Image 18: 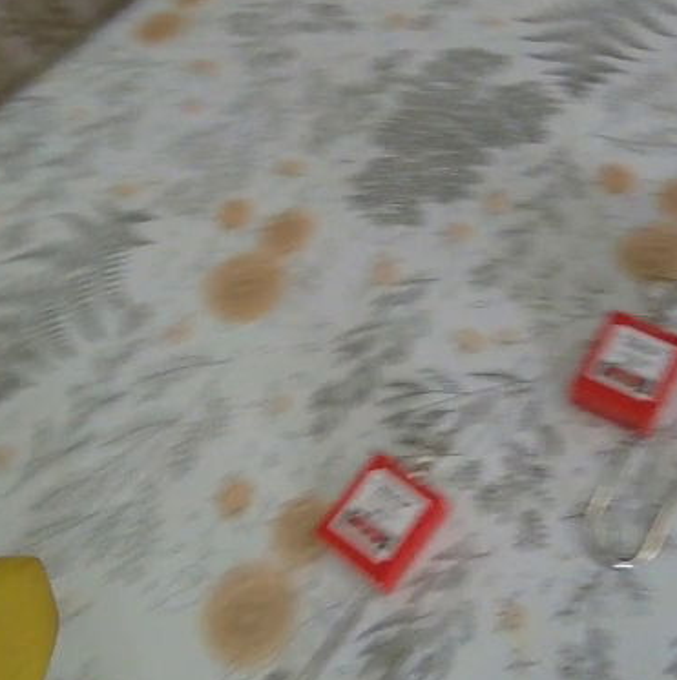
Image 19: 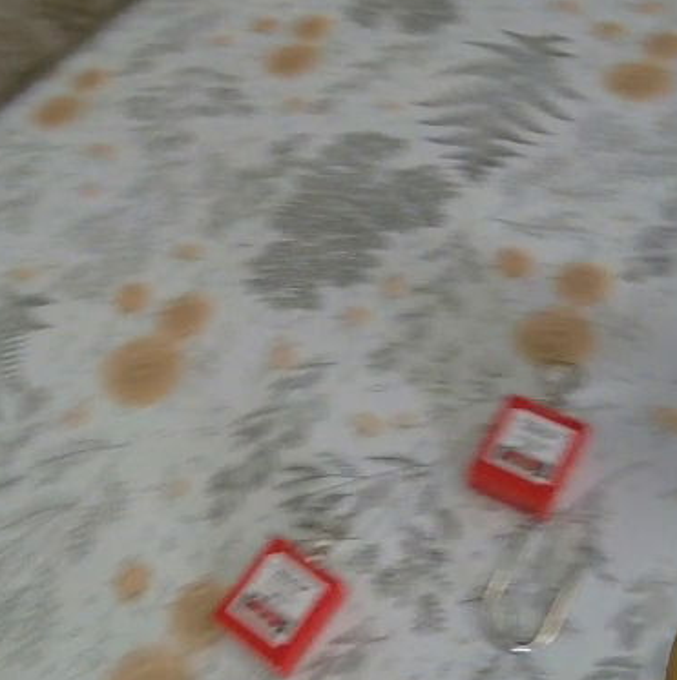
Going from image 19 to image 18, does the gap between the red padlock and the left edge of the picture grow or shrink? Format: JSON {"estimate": "grow"}
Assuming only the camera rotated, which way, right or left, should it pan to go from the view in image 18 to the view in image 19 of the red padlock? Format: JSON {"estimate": "right"}
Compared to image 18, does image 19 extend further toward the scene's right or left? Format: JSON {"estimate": "right"}
